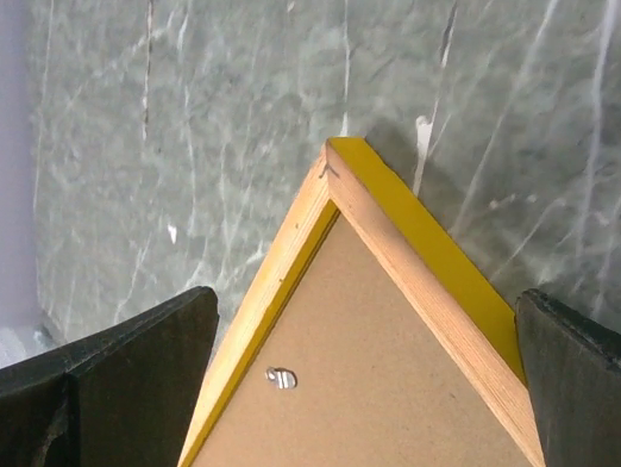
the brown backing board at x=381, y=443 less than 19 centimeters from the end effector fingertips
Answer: yes
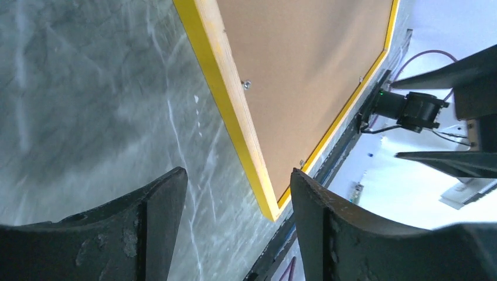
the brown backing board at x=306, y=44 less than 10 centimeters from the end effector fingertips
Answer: no
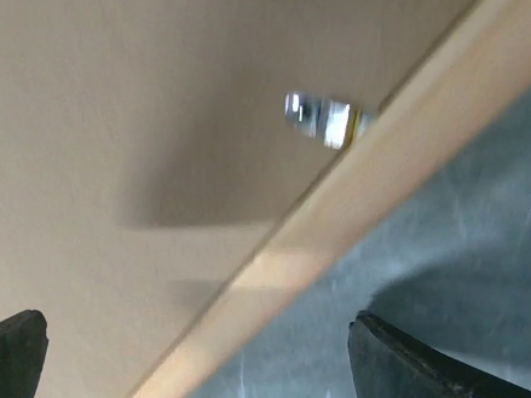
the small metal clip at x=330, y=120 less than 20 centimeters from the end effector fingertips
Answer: yes
